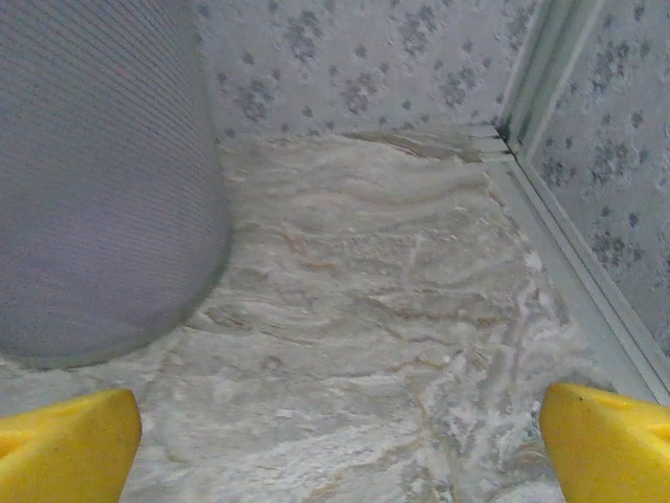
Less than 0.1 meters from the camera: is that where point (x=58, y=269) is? Nope
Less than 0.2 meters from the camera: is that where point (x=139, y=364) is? Nope
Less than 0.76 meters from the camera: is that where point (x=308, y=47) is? Yep
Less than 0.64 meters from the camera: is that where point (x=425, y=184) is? Yep
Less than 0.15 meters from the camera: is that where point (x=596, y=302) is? Nope
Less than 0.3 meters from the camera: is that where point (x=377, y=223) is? Nope
